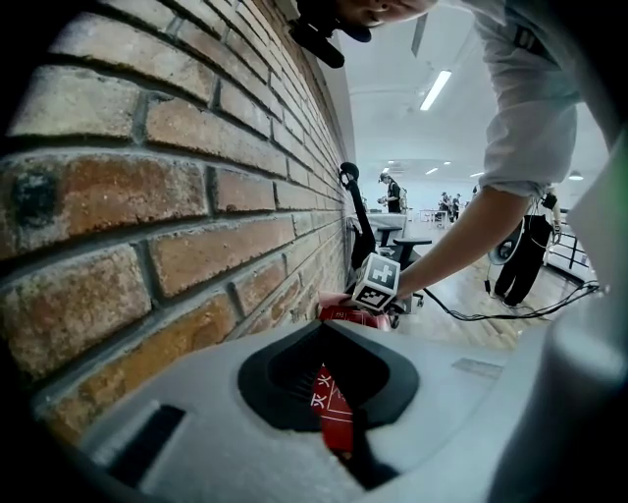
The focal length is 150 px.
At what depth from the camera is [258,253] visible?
0.19 metres

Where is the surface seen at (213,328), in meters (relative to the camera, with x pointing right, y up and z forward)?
(-0.099, -0.077, 0.115)

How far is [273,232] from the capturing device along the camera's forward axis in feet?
0.75

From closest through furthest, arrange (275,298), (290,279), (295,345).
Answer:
1. (295,345)
2. (275,298)
3. (290,279)

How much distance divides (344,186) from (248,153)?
1080mm

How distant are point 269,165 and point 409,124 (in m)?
4.43

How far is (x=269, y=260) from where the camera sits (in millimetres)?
215

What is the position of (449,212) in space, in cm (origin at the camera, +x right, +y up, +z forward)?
(486.5, 129.2, 423.6)

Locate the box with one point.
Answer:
(332,403)

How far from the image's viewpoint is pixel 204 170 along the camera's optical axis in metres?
0.11

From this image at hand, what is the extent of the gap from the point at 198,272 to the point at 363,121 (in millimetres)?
4341

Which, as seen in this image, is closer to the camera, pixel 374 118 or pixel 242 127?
pixel 242 127

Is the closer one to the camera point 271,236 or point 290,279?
point 271,236

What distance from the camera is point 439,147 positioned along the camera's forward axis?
9.229 feet

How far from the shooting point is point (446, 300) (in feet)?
3.66

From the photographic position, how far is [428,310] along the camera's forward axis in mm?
1030

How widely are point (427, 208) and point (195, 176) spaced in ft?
20.14

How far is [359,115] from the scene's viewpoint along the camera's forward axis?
2.77 m
